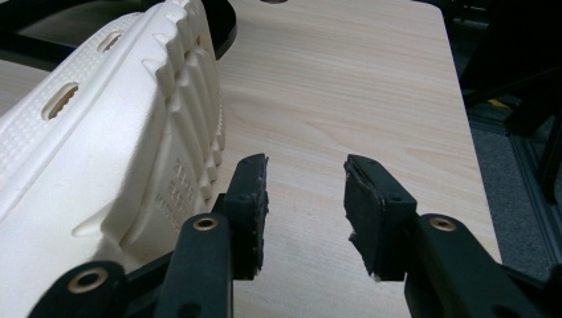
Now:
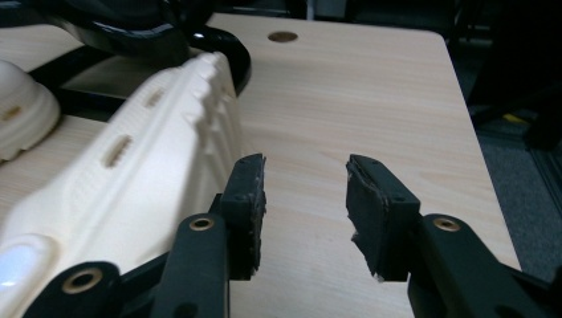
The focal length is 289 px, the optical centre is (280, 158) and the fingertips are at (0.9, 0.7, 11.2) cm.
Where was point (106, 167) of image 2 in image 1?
[46, 118]
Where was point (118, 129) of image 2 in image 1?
[65, 75]
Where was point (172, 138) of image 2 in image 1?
[128, 87]
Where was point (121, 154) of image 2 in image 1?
[66, 104]
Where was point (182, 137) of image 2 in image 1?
[140, 86]
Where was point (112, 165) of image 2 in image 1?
[54, 116]
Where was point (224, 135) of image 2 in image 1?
[196, 94]
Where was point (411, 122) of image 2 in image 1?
[402, 96]
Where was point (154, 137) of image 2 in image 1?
[106, 84]
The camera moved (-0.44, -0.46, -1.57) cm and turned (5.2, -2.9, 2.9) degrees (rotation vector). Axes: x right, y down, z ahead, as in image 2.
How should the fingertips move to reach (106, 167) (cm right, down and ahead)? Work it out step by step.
In image 1: (46, 118)
Lens distortion: small
Without the rotation = (46, 118) rotated by (-5.2, 2.9, -2.9) degrees = (70, 156)
Shift in x = 70 - 106 = -36 px
Pixels from centre = 70 - 280 = -210 px
Depth = (focal length * move right - pixels from centre * move ahead) / shift = (289 * (-0.44) - (-210) * (-1.57)) / (-36) = (-127.16 - 329.7) / (-36) = -456.86 / (-36) = 12.7 cm
Right of the camera = (x - centre x) * depth / focal length = (106 - 280) * 12.7 / 289 = -7.6 cm
Down from the camera = (y - centre y) * depth / focal length = (167 - 158) * 12.7 / 289 = 0.4 cm
Offset = (right, down, depth) - fingertips = (-7.6, 0.4, 12.7) - (0.9, 0.7, 11.2) = (-8.5, -0.3, 1.5) cm
Would the fingertips close on that exact spot? no
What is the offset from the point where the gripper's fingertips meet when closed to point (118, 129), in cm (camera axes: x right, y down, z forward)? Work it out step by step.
In image 1: (65, 75)
Lens distortion: small
Without the rotation = (65, 75) rotated by (-5.2, 2.9, -2.9) degrees = (88, 115)
Shift in x = 88 - 118 = -30 px
Pixels from centre = 88 - 280 = -192 px
Depth = (focal length * move right - pixels from centre * move ahead) / shift = (289 * (-0.44) - (-192) * (-1.57)) / (-30) = (-127.16 - 301.44) / (-30) = -428.6 / (-30) = 14.3 cm
Right of the camera = (x - centre x) * depth / focal length = (118 - 280) * 14.3 / 289 = -8.0 cm
Down from the camera = (y - centre y) * depth / focal length = (129 - 158) * 14.3 / 289 = -1.4 cm
Offset = (right, down, depth) - fingertips = (-8.0, -1.4, 14.3) - (0.9, 0.7, 11.2) = (-8.9, -2.1, 3.1) cm
Would the fingertips close on that exact spot? no
